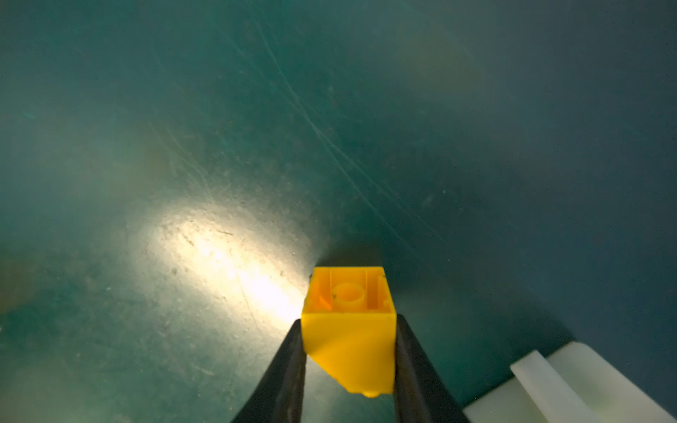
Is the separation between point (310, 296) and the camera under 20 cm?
Yes

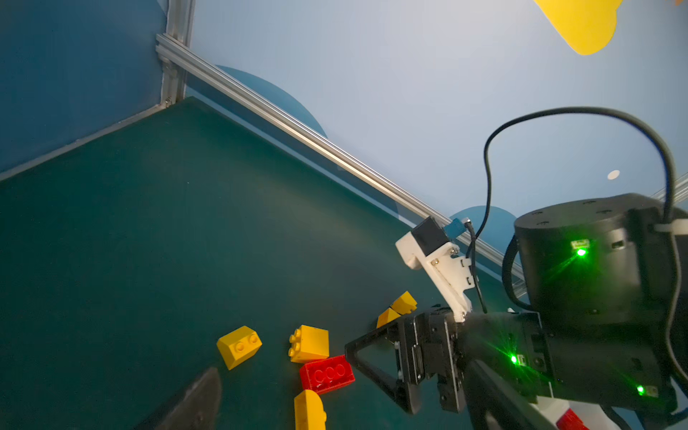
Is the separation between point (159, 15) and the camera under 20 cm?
No

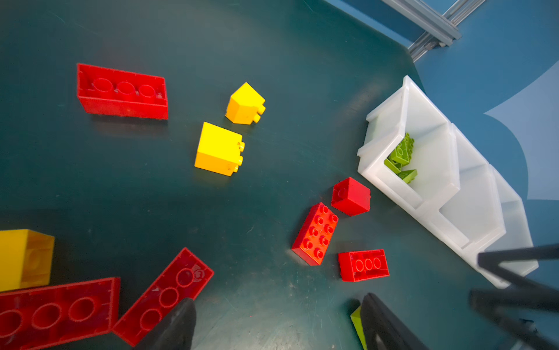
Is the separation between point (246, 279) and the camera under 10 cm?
No

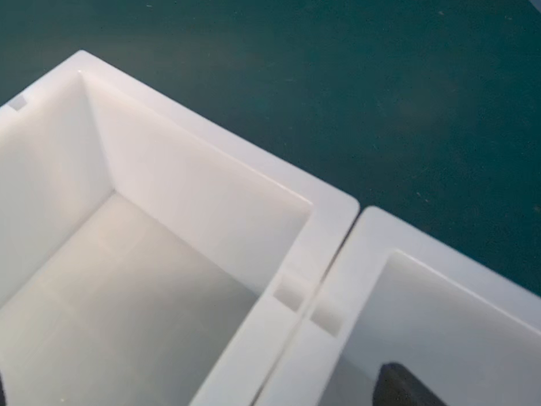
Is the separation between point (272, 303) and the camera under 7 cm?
No

